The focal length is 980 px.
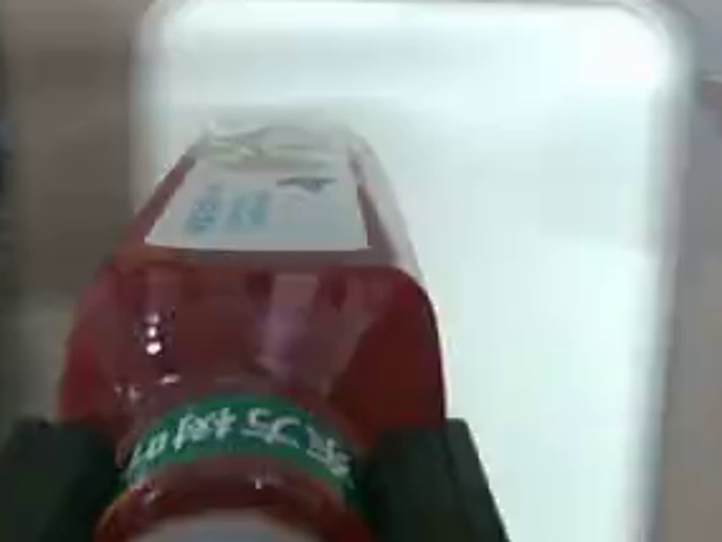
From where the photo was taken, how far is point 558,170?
48.9cm

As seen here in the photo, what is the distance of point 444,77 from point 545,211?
84 millimetres

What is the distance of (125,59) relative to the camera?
1.613 ft

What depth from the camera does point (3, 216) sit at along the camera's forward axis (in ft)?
1.71

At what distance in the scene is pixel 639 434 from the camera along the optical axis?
52.3 cm

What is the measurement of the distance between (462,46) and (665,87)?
99mm

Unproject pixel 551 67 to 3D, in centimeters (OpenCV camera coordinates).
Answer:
(9.2, -10.0, 47.6)

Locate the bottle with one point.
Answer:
(259, 373)

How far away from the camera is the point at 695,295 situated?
0.50 metres

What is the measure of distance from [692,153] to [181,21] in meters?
0.26

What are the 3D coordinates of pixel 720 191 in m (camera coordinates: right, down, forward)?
(0.175, -0.040, 0.488)

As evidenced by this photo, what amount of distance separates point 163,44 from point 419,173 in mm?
146

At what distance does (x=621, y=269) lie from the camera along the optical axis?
501 millimetres

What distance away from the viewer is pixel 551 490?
0.54m

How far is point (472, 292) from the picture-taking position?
1.671 ft
